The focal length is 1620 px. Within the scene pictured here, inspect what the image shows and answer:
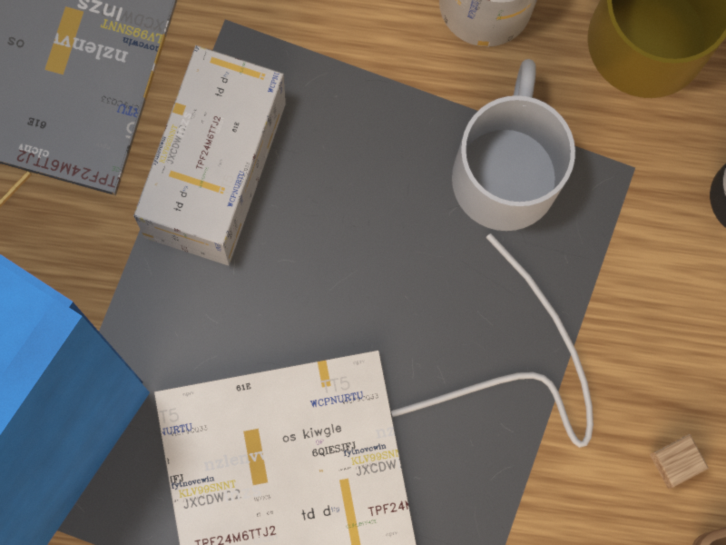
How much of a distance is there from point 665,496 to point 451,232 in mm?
236

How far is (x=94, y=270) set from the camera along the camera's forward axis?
1.14 metres

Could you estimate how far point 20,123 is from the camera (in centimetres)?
114.6

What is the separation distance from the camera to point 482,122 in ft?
3.66

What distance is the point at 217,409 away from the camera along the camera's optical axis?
1110 mm

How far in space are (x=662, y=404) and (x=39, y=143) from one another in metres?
0.47

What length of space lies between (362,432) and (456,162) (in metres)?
0.20

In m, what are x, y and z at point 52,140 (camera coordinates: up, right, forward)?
(0.093, -0.220, 1.145)

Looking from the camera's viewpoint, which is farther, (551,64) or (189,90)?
(551,64)

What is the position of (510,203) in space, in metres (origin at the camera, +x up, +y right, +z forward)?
(0.046, 0.098, 1.075)

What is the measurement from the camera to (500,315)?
1139 millimetres

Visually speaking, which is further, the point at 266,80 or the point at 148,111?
the point at 148,111

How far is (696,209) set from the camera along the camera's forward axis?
1158 mm

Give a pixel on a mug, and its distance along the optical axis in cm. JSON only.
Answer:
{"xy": [513, 158], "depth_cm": 115.7}

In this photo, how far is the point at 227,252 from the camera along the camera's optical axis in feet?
3.62

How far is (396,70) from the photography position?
1171 millimetres

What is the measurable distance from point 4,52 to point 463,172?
343mm
